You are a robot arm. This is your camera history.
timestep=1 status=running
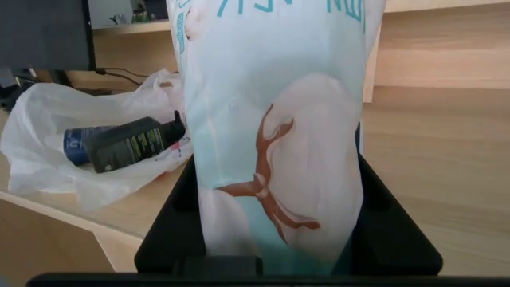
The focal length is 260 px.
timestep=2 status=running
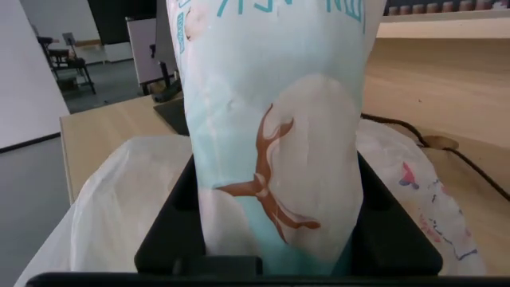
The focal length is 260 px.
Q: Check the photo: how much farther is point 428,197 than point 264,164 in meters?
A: 0.156
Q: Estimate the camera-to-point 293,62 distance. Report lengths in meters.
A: 0.067
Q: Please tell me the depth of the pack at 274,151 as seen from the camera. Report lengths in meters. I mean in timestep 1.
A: 0.070
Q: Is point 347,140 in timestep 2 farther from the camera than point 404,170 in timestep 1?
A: No.
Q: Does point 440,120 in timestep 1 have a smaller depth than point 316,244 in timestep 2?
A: No.
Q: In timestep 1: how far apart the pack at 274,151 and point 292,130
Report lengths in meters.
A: 0.007
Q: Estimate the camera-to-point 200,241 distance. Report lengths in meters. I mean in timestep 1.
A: 0.073
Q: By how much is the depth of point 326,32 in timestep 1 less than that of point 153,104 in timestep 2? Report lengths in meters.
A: 0.661
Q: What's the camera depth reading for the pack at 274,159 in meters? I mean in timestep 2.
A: 0.068
